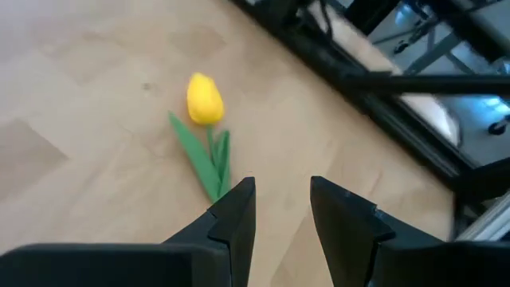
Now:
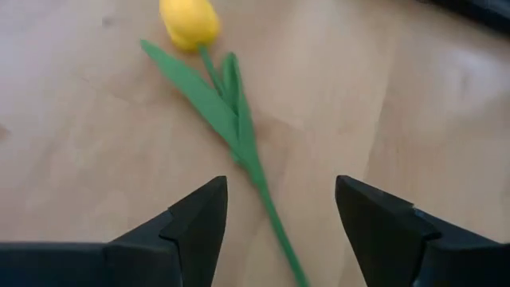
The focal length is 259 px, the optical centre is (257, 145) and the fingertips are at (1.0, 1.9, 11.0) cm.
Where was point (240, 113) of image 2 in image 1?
[223, 179]
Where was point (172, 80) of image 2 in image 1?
[184, 145]
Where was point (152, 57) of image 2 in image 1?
[173, 125]
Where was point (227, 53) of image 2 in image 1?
[224, 131]
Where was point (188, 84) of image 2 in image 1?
[193, 150]
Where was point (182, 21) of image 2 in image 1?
[201, 108]
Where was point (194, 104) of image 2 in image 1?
[196, 168]
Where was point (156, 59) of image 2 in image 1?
[176, 127]
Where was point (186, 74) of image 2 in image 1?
[194, 143]
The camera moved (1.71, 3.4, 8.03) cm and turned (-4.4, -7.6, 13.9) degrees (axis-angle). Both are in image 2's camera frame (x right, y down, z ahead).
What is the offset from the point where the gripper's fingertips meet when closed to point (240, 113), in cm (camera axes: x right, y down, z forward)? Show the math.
In image 1: (223, 179)
Lens distortion: small
Without the rotation = (223, 179) rotated by (4.4, 7.6, -13.9) degrees = (264, 162)
Shift in y = 162 − 113 = 49 px
Pixels from centre = 162 − 145 = 17 px
Depth = (focal length × move down − pixels from centre × move ahead) / shift = (259 × 3.4 − 17 × 8.03) / 49 = (880.6 − 136.51) / 49 = 744.09 / 49 = 15.2 cm
Right of the camera = (x − centre x) × depth / focal length = (240 − 257) × 15.2 / 259 = -1.0 cm
Down from the camera = (y − centre y) × depth / focal length = (113 − 145) × 15.2 / 259 = -1.9 cm
From the fingertips = (right, down, depth) − fingertips = (-1.0, -1.9, 15.2) − (1.0, 1.9, 11.0) = (-2.0, -3.8, 4.2) cm
Between the fingers? no
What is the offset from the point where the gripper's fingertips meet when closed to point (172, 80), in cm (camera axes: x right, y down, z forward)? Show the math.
In image 1: (184, 145)
Lens distortion: small
Without the rotation = (184, 145) rotated by (4.4, 7.6, -13.9) degrees = (219, 139)
Shift in y = 139 − 80 = 59 px
Pixels from centre = 139 − 145 = -6 px
Depth = (focal length × move down − pixels from centre × move ahead) / shift = (259 × 3.4 − (-6) × 8.03) / 59 = (880.6 − (-48.18)) / 59 = 928.78 / 59 = 15.7 cm
Right of the camera = (x − centre x) × depth / focal length = (172 − 257) × 15.7 / 259 = -5.2 cm
Down from the camera = (y − centre y) × depth / focal length = (80 − 145) × 15.7 / 259 = -3.9 cm
From the fingertips = (right, down, depth) − fingertips = (-5.2, -3.9, 15.7) − (1.0, 1.9, 11.0) = (-6.2, -5.8, 4.7) cm
Between the fingers? no
